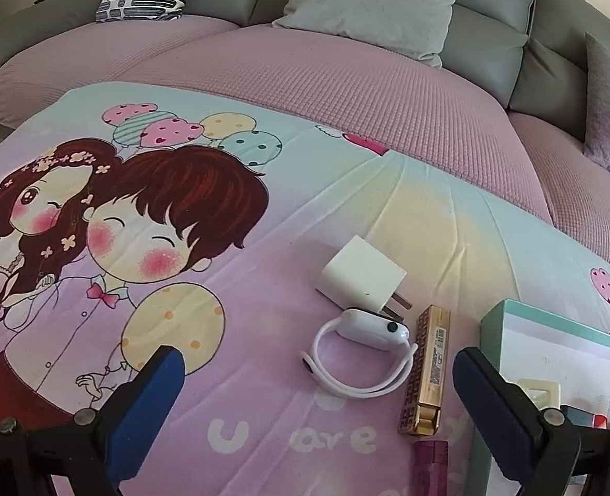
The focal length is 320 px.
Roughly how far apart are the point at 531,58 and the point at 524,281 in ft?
2.700

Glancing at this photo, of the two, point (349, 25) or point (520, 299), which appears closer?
point (520, 299)

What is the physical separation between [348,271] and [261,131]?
0.192 meters

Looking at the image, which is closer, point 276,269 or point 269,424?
point 269,424

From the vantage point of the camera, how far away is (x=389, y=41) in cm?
59.4

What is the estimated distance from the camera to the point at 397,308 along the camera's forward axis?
20.3 cm

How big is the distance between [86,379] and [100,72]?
1.980ft

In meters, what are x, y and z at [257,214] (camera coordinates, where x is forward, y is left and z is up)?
(0.234, 0.035, 0.025)

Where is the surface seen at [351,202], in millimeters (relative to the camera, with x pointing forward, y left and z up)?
(258, -38, 38)

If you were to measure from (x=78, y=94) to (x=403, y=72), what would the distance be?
0.555 m

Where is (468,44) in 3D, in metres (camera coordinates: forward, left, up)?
(0.629, -0.418, 0.537)

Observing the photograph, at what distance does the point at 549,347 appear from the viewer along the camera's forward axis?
191mm

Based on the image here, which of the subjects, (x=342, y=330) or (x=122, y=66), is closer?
(x=342, y=330)

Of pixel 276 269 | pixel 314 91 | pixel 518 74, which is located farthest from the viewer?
pixel 518 74

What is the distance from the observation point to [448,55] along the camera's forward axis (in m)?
0.650

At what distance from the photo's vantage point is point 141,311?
0.178 meters

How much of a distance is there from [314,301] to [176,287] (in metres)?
0.089

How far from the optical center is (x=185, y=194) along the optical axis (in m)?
0.235

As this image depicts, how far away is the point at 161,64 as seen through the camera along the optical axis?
1.465ft

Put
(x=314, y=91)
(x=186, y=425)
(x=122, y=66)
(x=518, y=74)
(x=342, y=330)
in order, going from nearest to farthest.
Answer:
(x=186, y=425) → (x=342, y=330) → (x=314, y=91) → (x=122, y=66) → (x=518, y=74)

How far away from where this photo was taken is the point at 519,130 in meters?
0.619

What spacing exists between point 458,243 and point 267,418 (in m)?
0.202

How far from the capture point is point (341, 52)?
53.3 cm
